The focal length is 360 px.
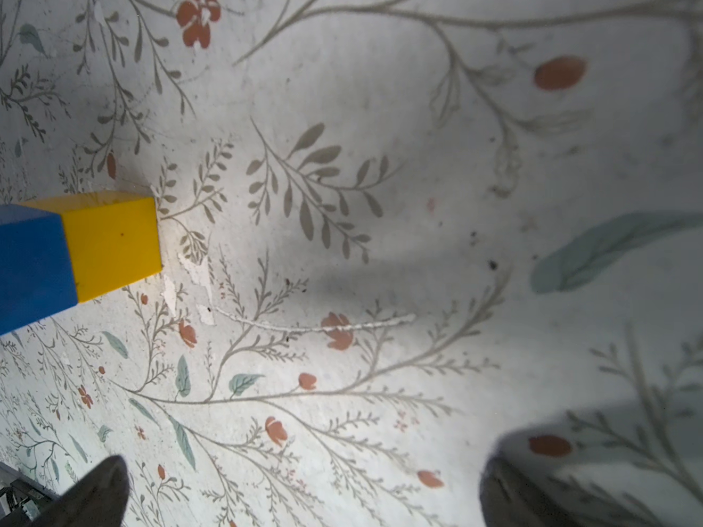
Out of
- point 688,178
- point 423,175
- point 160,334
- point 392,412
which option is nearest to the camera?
point 688,178

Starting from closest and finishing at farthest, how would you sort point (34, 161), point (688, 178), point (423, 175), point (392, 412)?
point (688, 178) < point (423, 175) < point (392, 412) < point (34, 161)

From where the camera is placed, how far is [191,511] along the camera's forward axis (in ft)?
0.646

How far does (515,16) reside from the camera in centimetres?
7.7

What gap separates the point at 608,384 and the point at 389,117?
75mm

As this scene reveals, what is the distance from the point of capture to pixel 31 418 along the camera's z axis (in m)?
0.321

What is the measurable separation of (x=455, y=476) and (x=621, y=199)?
0.261ft

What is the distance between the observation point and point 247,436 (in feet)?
0.501

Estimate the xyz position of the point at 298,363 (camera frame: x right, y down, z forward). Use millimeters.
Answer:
(-20, 34, 127)

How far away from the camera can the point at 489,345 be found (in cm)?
9.4

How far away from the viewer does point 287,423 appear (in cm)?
13.8

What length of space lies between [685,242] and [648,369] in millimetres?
25

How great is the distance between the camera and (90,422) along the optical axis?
24.3cm

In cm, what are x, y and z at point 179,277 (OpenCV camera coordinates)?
(-7.6, 0.6, 14.8)

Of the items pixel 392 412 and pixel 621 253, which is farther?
pixel 392 412

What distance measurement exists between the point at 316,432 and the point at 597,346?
0.091 meters

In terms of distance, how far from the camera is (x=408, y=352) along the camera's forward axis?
0.346 ft

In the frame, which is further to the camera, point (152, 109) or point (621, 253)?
point (152, 109)

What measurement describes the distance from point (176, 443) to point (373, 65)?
0.197 meters

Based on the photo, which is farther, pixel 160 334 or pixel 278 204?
pixel 160 334

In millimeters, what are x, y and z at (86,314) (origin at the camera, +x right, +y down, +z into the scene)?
(-166, 30, 203)

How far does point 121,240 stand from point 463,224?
12.7 cm

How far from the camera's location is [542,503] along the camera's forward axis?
8.2cm
